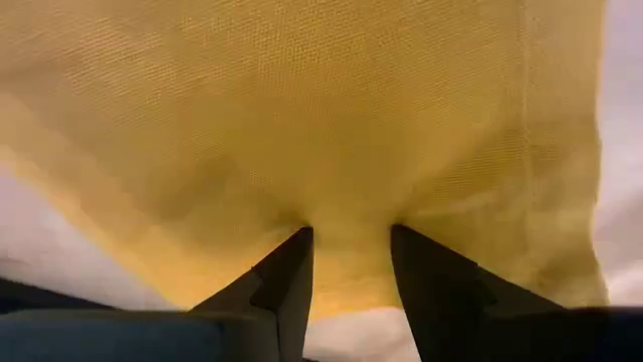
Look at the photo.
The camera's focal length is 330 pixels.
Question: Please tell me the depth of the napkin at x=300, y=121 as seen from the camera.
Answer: about 0.087 meters

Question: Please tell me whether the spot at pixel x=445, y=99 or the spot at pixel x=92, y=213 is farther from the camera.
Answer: the spot at pixel x=92, y=213

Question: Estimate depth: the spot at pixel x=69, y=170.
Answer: about 0.095 meters

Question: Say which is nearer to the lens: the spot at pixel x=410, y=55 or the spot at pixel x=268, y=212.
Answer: the spot at pixel x=410, y=55

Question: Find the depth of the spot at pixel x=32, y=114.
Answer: about 0.083 meters

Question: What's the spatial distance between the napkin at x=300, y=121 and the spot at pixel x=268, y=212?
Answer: about 0.036 meters

